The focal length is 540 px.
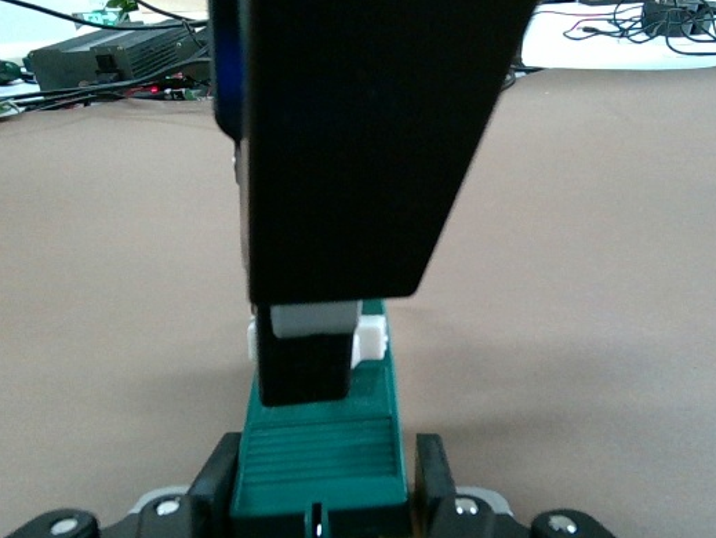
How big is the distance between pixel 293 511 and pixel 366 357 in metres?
0.051

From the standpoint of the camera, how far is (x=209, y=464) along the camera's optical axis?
0.453ft

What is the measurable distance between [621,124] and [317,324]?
39.6 cm

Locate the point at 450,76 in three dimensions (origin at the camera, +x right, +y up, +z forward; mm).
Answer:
(13, 27, 76)

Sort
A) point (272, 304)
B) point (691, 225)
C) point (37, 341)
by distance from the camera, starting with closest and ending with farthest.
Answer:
point (272, 304), point (37, 341), point (691, 225)

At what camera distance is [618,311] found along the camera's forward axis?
8.70 inches

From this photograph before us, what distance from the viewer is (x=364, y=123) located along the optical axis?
0.261 feet

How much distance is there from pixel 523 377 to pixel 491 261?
0.270 feet

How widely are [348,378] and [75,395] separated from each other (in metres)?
0.133

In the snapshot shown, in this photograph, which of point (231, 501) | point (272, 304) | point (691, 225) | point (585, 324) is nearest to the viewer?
point (272, 304)

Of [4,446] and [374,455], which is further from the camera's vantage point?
[4,446]

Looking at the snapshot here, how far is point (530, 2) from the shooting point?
2.77 inches

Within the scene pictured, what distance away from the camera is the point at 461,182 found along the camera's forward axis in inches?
3.50

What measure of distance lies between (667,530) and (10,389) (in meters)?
0.235

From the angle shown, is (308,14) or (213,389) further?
(213,389)

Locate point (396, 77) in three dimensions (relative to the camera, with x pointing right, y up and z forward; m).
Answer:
(0.005, 0.027, 0.075)

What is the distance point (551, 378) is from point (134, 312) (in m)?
0.187

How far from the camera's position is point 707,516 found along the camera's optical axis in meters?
0.141

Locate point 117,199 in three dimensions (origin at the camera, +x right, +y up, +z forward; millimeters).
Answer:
(-165, 48, 373)

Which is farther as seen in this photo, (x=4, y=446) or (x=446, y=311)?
(x=446, y=311)

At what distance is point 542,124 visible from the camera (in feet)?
1.427

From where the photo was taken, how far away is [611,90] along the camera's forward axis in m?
0.505

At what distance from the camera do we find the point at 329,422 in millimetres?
143
